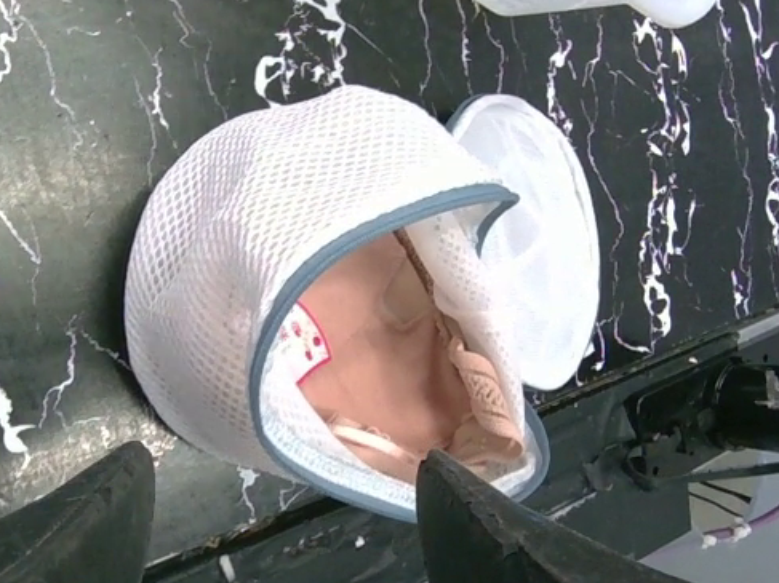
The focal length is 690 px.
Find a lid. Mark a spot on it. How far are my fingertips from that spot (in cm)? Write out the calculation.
Where the fingertips would meet: pixel (282, 459), depth ≈ 14.9 cm
Lid: pixel (538, 251), depth ≈ 37.7 cm
Forward = object depth − fingertip depth = 37.7 − 14.9 = 22.8 cm
Right of the fingertips ≈ 13.6 cm
Down from the fingertips ≈ -8.7 cm
Total distance = √(forward² + right² + down²) = √(22.8² + 13.6² + (-8.7)²) = 27.9 cm
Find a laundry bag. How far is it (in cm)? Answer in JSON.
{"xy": [322, 331], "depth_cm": 31.5}
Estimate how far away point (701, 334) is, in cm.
49.4
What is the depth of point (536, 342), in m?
0.362
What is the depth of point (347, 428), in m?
0.271
